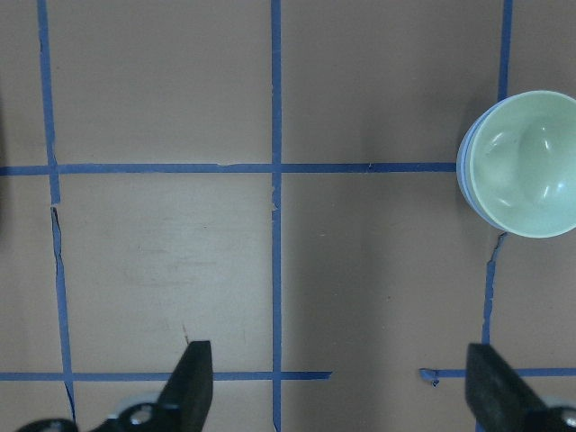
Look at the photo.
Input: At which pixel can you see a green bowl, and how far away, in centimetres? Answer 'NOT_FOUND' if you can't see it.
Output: [527, 162], 44.4 cm
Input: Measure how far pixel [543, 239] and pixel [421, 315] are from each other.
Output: 16.0 cm
